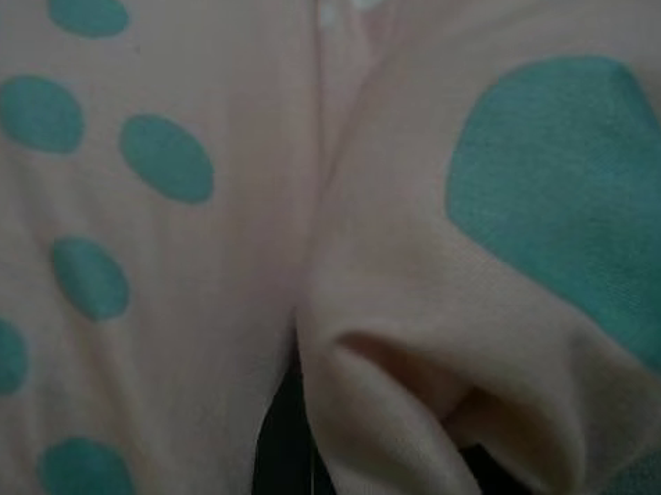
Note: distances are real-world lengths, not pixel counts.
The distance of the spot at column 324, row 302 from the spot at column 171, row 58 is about 5.8 centimetres.
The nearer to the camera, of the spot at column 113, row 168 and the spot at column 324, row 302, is the spot at column 324, row 302.
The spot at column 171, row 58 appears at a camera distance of 9.8 centimetres.
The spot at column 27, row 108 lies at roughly 8.9 centimetres from the camera.
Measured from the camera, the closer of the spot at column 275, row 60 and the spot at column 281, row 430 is the spot at column 281, row 430.
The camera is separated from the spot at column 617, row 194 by 6.4 centimetres.
